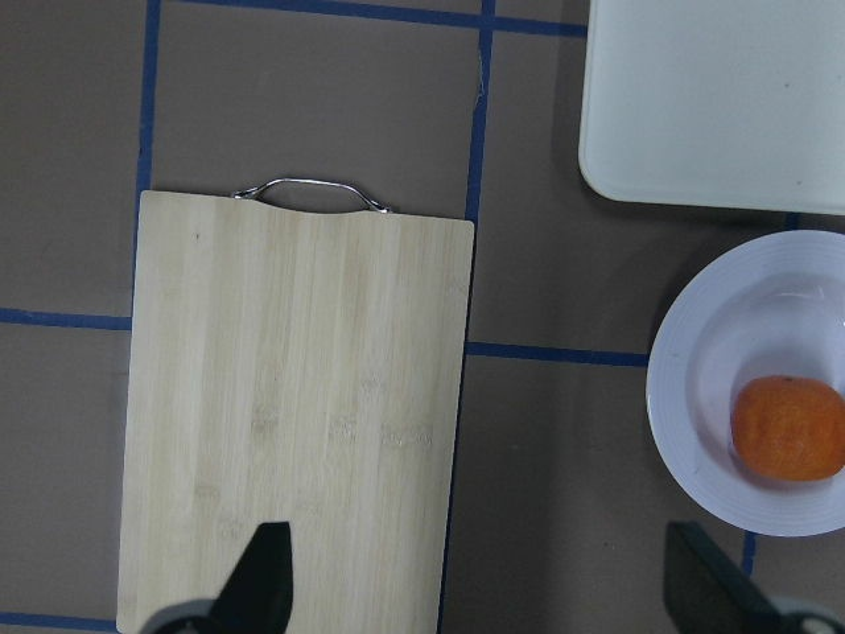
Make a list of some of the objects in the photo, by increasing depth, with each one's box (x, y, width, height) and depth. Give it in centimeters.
- orange fruit: [731, 375, 114, 106], 41.6 cm
- white plastic tray: [580, 0, 265, 215], 45.2 cm
- wooden cutting board: [118, 192, 355, 442], 45.5 cm
- white plate: [647, 231, 198, 305], 45.7 cm

